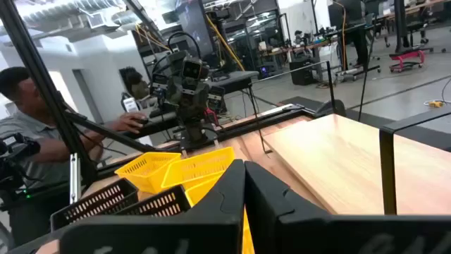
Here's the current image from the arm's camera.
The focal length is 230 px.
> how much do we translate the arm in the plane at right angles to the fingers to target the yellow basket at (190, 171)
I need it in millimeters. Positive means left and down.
(86, 216)
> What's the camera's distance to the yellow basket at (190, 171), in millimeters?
511
